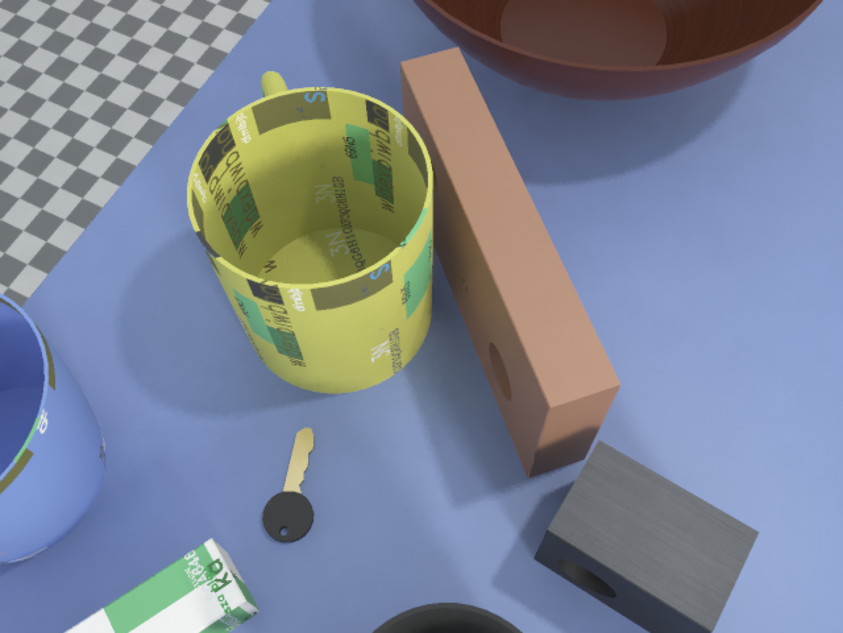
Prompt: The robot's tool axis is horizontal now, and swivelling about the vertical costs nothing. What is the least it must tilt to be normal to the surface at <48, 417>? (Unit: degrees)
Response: ~0°

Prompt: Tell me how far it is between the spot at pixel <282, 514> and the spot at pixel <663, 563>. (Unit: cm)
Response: ~16 cm

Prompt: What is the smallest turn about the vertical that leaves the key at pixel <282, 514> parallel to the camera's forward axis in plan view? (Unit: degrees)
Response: ~2°

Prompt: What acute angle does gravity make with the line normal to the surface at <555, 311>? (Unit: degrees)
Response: ~0°

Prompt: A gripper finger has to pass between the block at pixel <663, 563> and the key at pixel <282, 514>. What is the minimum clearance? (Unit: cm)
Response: ~9 cm

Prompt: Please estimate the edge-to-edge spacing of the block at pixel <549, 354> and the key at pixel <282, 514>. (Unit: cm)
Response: ~8 cm

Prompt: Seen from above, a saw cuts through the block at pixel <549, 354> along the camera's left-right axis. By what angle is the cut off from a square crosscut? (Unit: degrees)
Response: ~16°

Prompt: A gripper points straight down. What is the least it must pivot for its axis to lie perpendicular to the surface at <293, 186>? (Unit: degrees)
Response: ~89°

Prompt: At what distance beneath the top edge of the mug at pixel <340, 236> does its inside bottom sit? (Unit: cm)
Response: ~10 cm

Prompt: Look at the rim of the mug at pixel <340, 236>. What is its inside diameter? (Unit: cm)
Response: ~9 cm

